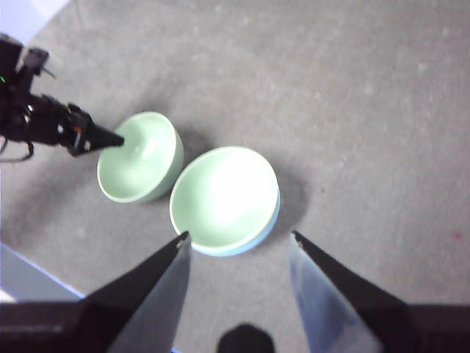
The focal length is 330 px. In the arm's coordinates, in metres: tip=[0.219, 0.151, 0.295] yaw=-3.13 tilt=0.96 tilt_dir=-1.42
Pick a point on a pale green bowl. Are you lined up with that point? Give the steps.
Pale green bowl: pixel (137, 170)
Where the gripper would land, going straight down: (285, 338)
Gap right in the image ≈ -0.209 m
Gap up in the image ≈ 0.231 m
Image right, in the arm's axes = (cos(yaw), sin(yaw)) = (cos(-3.13), sin(-3.13)) = (-1.000, -0.012)
Image up, in the arm's axes = (-sin(yaw), cos(yaw)) = (0.012, -1.000)
Move = gap right × image right + gap up × image up = -0.209 × (-1.000, -0.012) + 0.231 × (0.012, -1.000) = (0.212, -0.228) m
Target = tip + move = (0.219, 0.151) + (0.212, -0.228) = (0.431, -0.077) m
Length of the move = √(0.212² + (-0.228)²) = 0.311 m
Lined up (within 0.02 m)? 0.311 ≥ 0.02, so no
